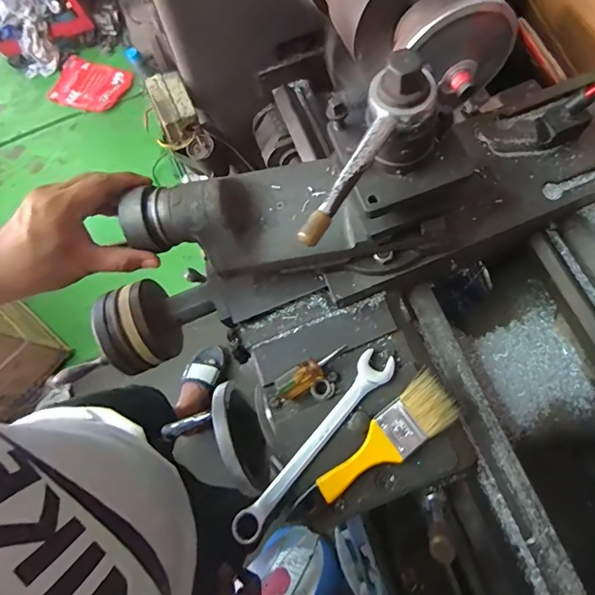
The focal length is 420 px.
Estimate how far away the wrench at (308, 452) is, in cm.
42.6
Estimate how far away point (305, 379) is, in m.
0.44
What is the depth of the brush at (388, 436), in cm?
41.6
